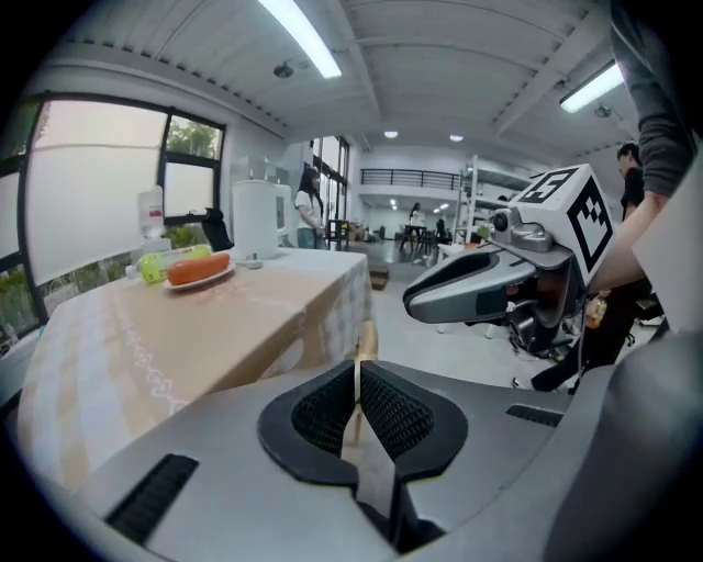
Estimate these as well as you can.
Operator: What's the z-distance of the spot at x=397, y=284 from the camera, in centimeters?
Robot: 258.8
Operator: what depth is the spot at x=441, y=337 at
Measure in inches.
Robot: 53.8
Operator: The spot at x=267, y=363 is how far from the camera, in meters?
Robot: 0.148
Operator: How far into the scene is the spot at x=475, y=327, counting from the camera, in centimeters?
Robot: 146.7
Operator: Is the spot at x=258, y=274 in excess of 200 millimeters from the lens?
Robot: yes
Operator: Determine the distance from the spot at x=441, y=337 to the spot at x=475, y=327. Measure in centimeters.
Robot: 47.6
